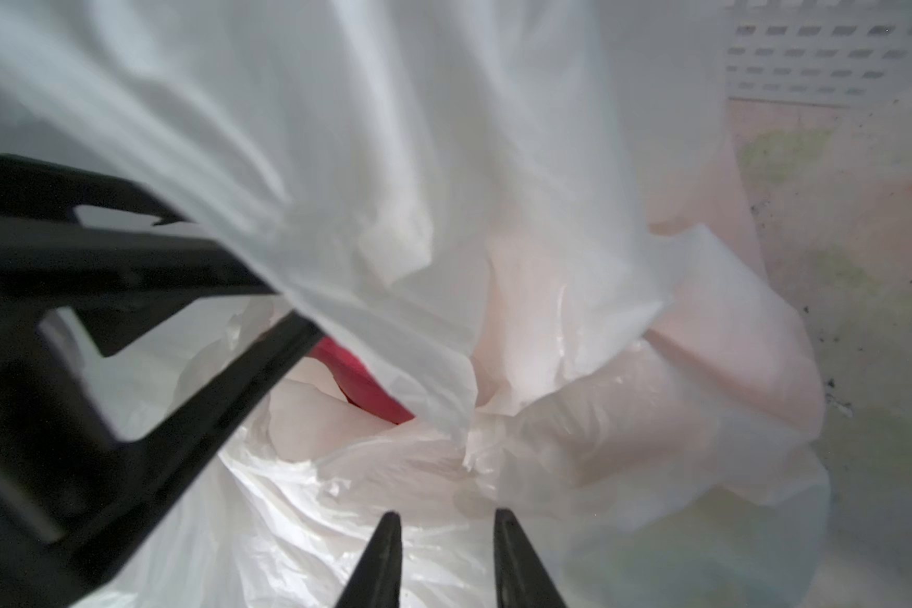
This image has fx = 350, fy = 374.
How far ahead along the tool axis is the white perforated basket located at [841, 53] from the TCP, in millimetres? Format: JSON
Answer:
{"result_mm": 157}
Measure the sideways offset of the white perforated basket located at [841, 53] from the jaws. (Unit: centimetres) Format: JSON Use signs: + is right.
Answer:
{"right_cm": 20.8}
